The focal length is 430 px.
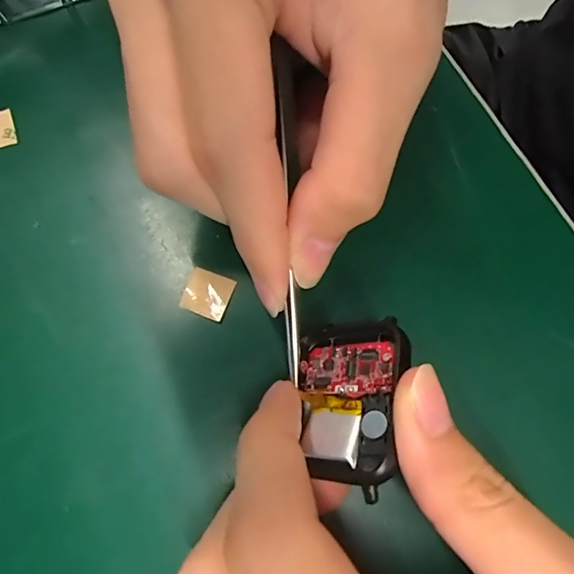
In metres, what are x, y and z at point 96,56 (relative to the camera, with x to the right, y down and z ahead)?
(-0.088, -0.106, 0.196)

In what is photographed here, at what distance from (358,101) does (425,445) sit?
0.274 feet

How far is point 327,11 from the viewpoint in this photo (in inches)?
4.17

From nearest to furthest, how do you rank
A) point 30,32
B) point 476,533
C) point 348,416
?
point 476,533, point 348,416, point 30,32

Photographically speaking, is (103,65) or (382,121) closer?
(382,121)

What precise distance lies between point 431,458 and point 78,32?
0.21m

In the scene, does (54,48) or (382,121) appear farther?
(54,48)

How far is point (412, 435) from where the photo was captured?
98mm

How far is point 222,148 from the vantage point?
0.322ft

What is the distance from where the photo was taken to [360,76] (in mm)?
106

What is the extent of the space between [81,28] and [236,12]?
0.13 metres

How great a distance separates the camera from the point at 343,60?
10.7 centimetres

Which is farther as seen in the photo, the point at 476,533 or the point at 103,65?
the point at 103,65

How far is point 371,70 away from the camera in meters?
0.10

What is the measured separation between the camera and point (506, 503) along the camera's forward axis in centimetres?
9.1

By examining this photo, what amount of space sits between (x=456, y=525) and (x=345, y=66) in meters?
0.11

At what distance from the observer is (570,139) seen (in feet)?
1.02

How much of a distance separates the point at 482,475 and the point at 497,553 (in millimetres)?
15

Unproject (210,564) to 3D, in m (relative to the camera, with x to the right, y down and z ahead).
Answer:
(-0.016, 0.060, 0.091)

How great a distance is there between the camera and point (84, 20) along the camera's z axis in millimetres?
182

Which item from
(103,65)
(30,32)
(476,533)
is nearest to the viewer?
(476,533)

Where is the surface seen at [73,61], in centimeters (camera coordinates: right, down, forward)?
(-9.7, -10.2, 19.4)

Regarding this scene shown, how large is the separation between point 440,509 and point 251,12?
11.5 cm
